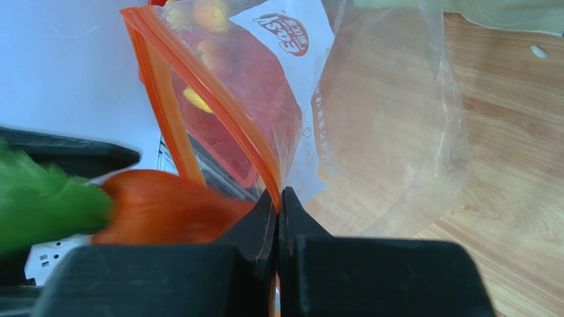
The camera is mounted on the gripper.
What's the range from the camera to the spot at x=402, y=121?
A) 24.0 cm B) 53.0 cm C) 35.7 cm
C)
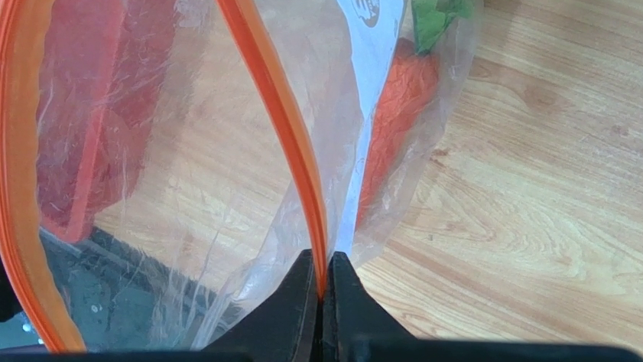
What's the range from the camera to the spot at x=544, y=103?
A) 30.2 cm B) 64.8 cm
A)
